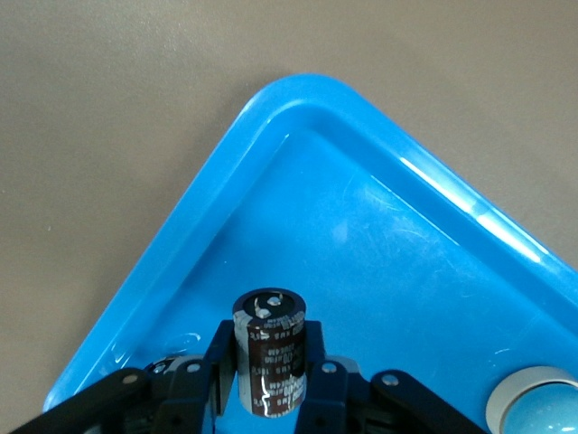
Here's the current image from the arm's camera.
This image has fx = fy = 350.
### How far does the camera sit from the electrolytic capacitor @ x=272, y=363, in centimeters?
It's 13 centimeters away.

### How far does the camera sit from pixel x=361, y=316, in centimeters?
It's 21 centimeters away.

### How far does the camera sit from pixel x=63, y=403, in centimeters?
It's 10 centimeters away.

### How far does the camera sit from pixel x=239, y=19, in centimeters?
It's 18 centimeters away.

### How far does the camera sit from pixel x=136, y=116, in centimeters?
It's 19 centimeters away.

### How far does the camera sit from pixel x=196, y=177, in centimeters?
It's 17 centimeters away.

